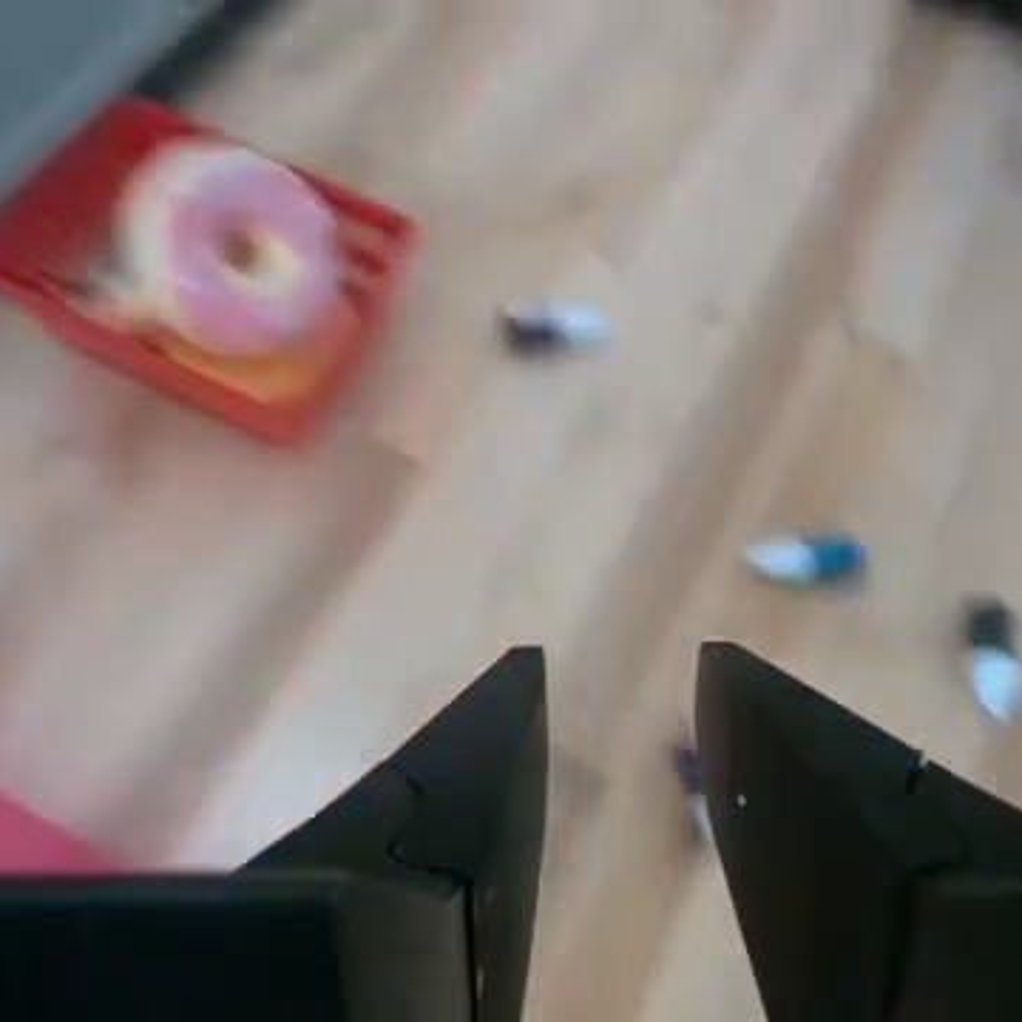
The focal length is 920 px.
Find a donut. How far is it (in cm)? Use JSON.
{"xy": [231, 251], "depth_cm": 36.0}
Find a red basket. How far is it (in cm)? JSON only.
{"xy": [35, 242], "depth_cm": 38.3}
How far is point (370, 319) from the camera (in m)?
0.410
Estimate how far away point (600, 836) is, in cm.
35.4
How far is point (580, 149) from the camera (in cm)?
50.7
